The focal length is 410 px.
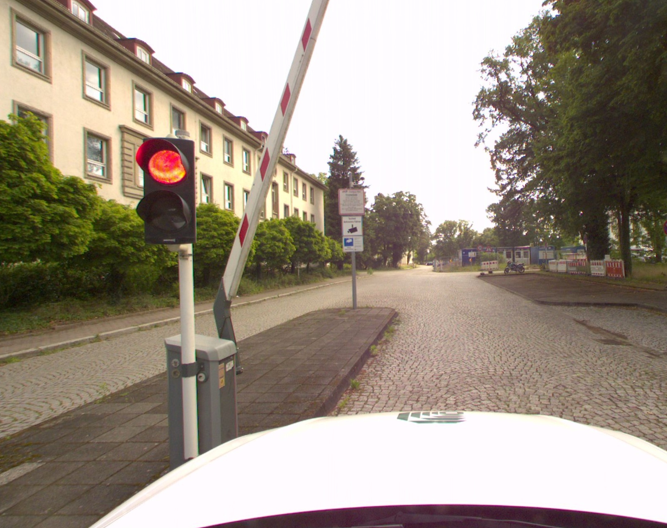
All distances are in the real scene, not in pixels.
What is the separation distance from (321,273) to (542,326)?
34.9m

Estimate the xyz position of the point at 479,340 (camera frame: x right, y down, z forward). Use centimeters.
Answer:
(291, 150, 764)

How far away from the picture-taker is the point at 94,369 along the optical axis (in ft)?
25.4

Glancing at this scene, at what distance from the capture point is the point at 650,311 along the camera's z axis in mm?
10024

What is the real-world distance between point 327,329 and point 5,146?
842cm

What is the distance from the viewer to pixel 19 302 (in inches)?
655

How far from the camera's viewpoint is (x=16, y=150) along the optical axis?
11.1 meters

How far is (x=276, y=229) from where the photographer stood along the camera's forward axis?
27396 mm

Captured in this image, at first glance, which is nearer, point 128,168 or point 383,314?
point 383,314

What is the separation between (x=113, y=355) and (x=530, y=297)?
47.2 feet

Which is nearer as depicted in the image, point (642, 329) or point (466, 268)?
point (642, 329)

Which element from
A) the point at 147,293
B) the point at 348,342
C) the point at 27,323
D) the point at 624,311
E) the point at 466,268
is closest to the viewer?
the point at 348,342

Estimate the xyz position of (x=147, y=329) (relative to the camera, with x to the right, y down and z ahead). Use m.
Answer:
(-5.13, 1.89, 13.45)

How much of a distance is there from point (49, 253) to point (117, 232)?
277 centimetres

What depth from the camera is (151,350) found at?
903 centimetres

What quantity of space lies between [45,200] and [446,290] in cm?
1604

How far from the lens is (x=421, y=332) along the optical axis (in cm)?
877

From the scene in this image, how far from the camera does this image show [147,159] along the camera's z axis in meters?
2.58

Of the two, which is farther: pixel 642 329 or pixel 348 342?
pixel 642 329

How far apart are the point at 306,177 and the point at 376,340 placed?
4415 centimetres

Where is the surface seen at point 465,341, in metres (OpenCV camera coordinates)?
(2.59, 1.49, 7.58)

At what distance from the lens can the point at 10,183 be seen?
11102mm

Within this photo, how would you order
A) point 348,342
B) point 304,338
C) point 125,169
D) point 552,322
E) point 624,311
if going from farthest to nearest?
1. point 125,169
2. point 624,311
3. point 552,322
4. point 304,338
5. point 348,342
